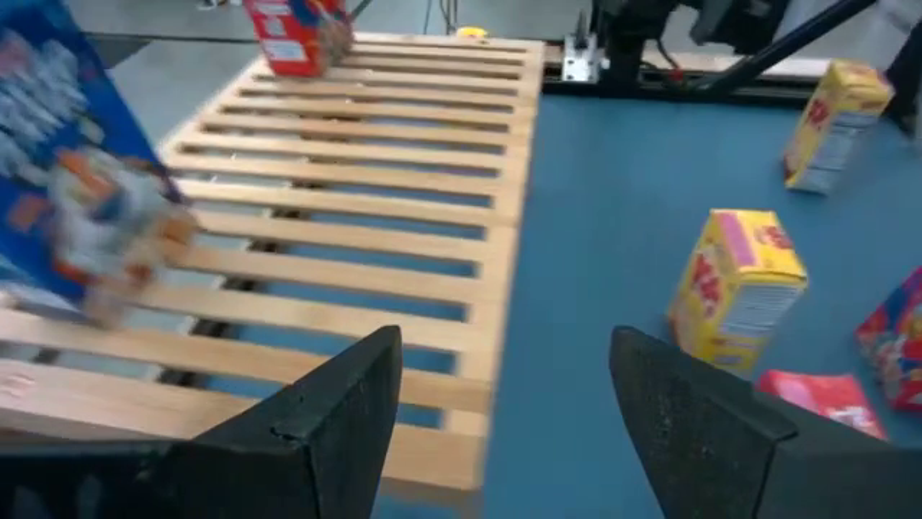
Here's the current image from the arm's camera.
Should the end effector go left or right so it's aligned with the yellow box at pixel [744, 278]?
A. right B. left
A
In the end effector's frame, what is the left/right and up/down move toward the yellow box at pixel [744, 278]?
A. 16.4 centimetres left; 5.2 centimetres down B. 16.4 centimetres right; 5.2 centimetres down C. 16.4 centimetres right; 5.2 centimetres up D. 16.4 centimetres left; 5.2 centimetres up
B
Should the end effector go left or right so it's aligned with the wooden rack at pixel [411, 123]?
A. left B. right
A
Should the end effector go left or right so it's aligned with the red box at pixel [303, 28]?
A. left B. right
A
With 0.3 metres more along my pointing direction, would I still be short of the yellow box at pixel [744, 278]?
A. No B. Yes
A
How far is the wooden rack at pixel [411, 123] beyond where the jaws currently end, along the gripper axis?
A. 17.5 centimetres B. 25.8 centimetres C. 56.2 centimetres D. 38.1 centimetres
B
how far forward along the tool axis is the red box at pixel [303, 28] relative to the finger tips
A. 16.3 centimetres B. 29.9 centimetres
B
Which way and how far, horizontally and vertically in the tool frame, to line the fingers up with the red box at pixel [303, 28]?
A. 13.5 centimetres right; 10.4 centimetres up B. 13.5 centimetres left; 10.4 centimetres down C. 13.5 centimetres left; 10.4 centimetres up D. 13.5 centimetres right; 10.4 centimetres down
C
